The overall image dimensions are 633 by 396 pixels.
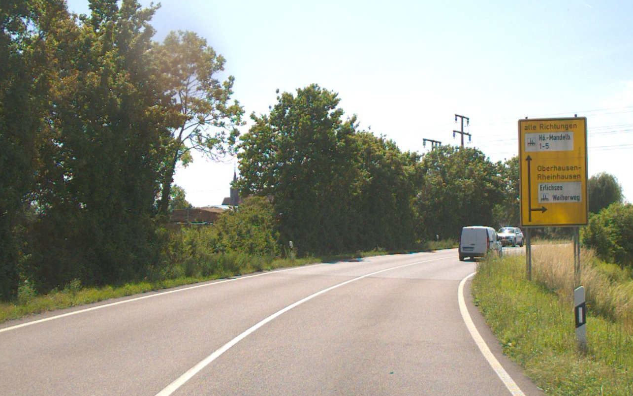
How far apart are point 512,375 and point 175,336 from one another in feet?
16.2

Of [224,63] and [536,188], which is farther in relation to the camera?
[224,63]

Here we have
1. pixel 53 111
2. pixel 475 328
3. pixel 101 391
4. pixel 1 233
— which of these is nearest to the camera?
pixel 101 391

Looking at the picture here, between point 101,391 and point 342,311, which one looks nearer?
point 101,391

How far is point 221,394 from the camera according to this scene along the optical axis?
7.55m

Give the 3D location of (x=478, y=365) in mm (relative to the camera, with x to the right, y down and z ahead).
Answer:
(1930, 1905, 9408)

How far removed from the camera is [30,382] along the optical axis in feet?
25.6

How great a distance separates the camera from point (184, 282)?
21794mm

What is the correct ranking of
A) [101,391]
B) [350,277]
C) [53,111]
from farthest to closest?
1. [350,277]
2. [53,111]
3. [101,391]

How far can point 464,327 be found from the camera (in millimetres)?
13124

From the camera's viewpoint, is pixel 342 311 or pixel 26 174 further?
pixel 26 174

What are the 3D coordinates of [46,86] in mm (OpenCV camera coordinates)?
(-6162, -2409, 18317)

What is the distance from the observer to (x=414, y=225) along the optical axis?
62857mm

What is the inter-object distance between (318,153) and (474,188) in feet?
104

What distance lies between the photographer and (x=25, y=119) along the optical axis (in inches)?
674

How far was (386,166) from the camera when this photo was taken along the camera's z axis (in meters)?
52.2

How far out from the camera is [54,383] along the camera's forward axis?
784 cm

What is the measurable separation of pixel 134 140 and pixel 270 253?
9.21 m

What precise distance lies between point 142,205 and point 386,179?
2886cm

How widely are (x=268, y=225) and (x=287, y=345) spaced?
88.7 ft

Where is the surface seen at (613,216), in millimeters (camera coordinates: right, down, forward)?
(18261, 1069, 48680)

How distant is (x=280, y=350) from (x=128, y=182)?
582 inches

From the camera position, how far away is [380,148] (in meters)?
52.6
